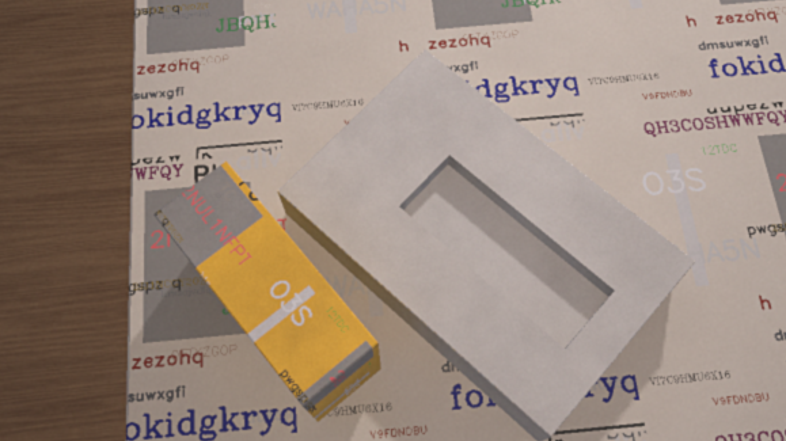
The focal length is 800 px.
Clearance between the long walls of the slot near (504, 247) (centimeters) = 4.6
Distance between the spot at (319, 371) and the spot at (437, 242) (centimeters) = 11.3
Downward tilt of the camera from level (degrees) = 71
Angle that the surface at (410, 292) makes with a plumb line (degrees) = 90
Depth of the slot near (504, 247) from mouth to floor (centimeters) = 1.5
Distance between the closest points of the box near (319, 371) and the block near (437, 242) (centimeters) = 1.6
